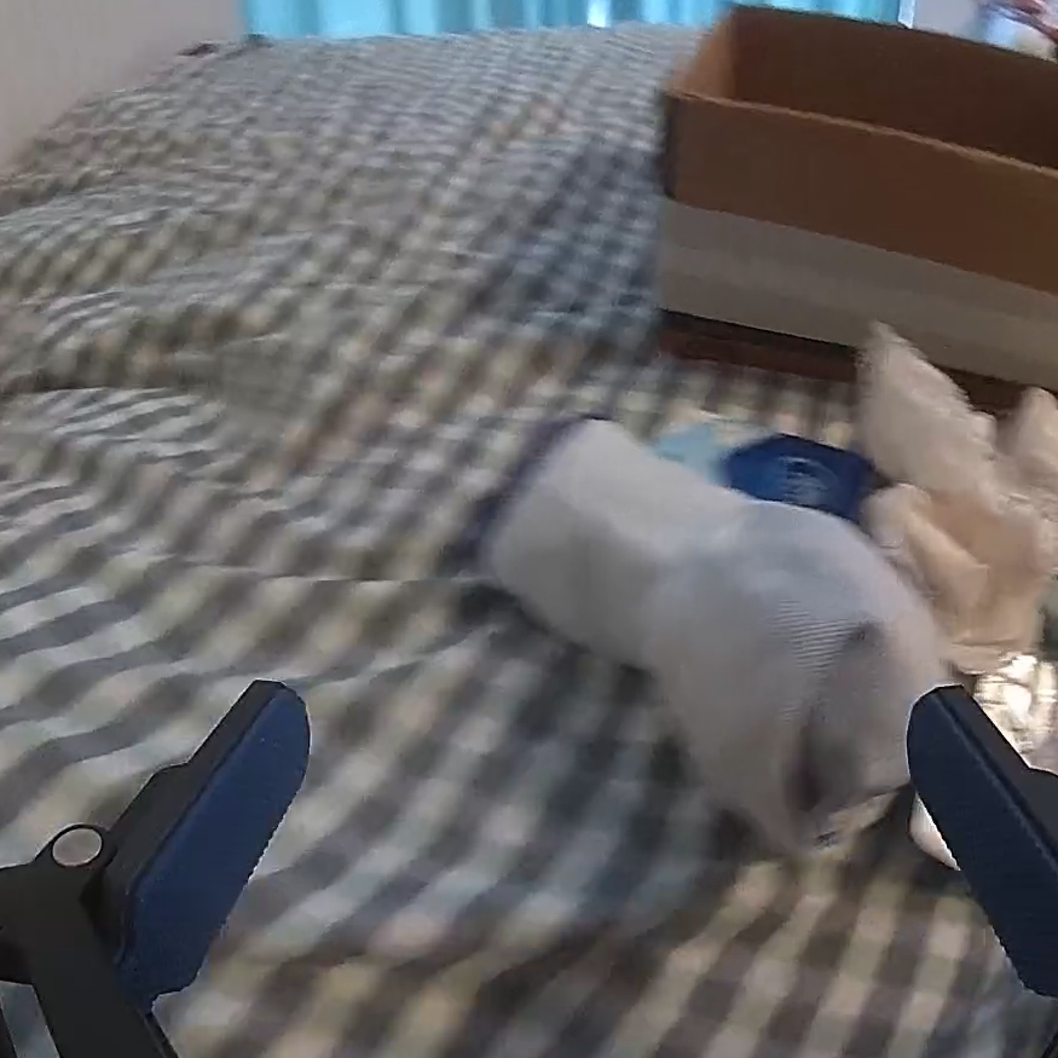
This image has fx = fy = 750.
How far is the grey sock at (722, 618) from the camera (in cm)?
15.1
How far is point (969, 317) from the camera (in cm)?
24.8
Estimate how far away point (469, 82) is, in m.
0.526
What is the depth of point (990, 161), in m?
0.205
